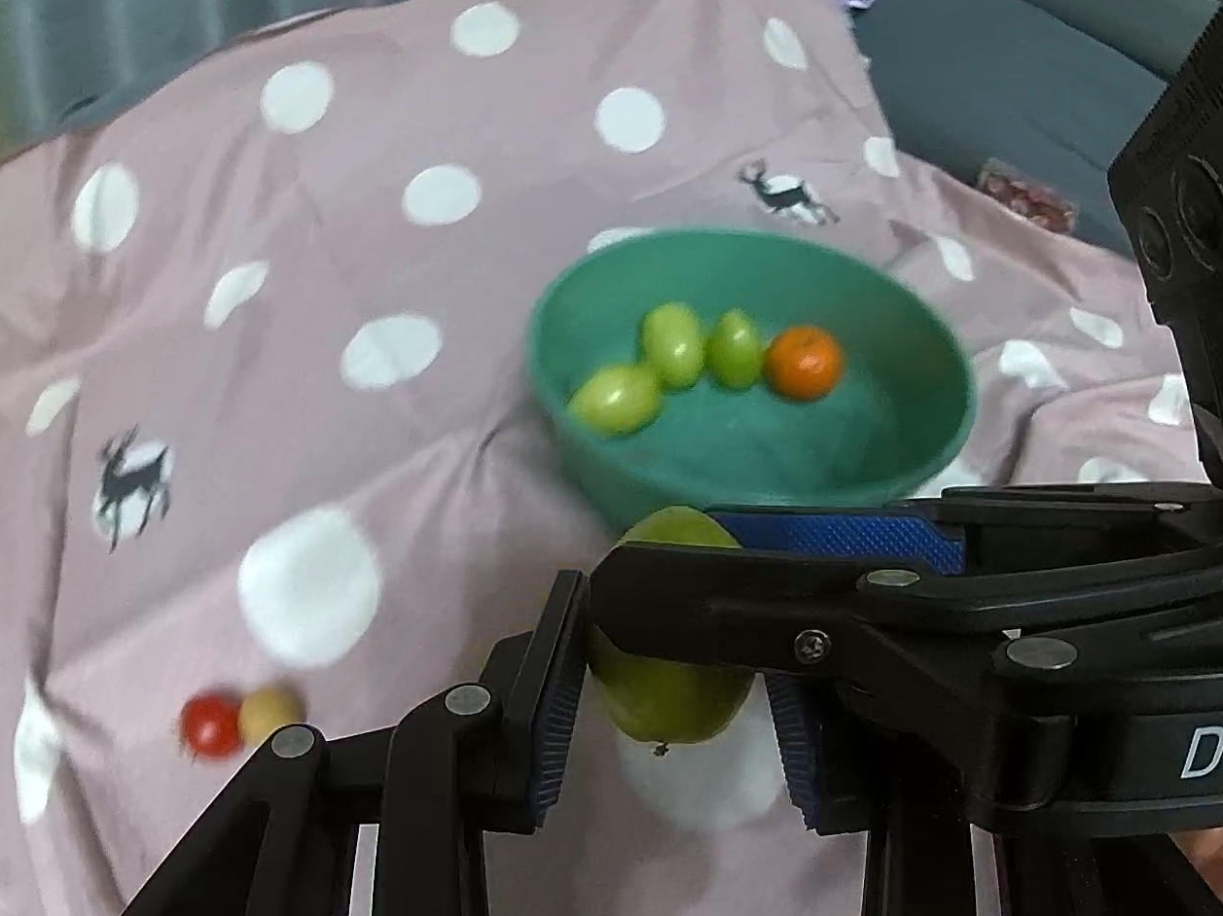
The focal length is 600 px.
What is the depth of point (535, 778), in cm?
6.9
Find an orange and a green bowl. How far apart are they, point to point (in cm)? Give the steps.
Orange: at (802, 367), depth ≈ 32.5 cm
Green bowl: at (893, 423), depth ≈ 31.5 cm
Gap in the image plane ≈ 5.9 cm
Depth gap = 32.5 - 31.5 = 1.0 cm
Straight-line distance = √(gap in the image plane² + depth gap²) = √(5.9² + 1.0²) = 6.0 cm
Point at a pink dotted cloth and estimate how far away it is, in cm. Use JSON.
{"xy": [244, 313], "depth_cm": 36.0}
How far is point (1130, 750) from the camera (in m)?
0.03
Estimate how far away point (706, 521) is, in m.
0.12
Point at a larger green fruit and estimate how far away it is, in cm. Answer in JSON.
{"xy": [656, 700], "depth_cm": 9.7}
